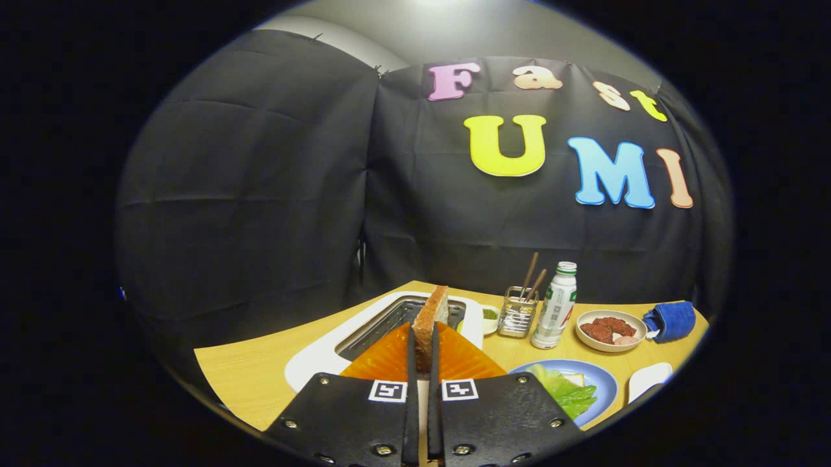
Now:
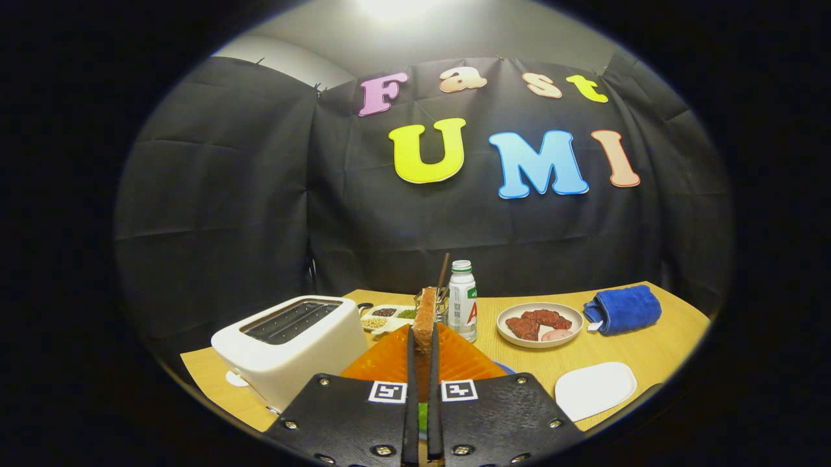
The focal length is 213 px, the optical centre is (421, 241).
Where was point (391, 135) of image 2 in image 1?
[466, 122]
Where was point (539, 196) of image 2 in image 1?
[612, 206]
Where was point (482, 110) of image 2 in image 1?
[558, 111]
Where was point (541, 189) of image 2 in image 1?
[615, 199]
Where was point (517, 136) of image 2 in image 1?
[594, 142]
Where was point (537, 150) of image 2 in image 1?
[613, 160]
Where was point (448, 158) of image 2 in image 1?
[528, 154]
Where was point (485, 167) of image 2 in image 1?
[563, 168]
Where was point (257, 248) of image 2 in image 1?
[306, 225]
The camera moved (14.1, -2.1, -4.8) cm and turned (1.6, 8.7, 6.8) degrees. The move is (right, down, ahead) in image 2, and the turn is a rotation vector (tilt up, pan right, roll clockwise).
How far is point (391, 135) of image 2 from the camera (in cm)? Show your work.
In image 1: (466, 122)
Lens distortion: too large to triangulate
Estimated depth ≈ 81.8 cm
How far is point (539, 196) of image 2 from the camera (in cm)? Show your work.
In image 1: (612, 206)
Lens distortion: too large to triangulate
Estimated depth ≈ 66.0 cm
